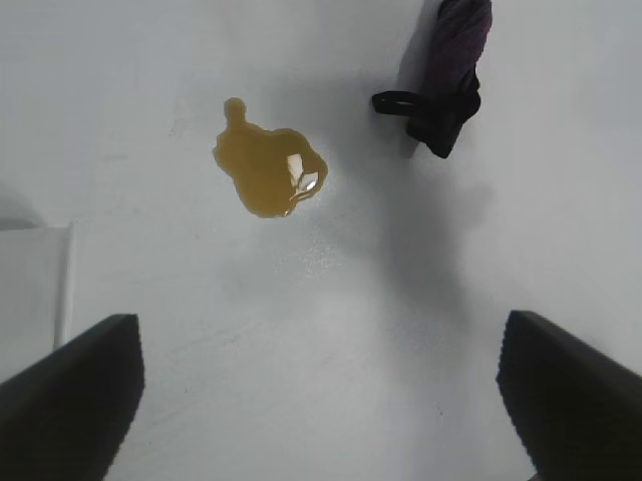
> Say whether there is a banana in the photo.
No, there is no banana in the photo.
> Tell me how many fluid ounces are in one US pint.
16 fluid ounces
> The stain at (267,171) or point (535,363): which one is farther away from the camera?
stain at (267,171)
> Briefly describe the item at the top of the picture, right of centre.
A dark purple and black object
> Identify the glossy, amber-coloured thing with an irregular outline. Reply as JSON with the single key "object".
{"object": "puddle of liquid"}
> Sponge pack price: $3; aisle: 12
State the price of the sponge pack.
$3
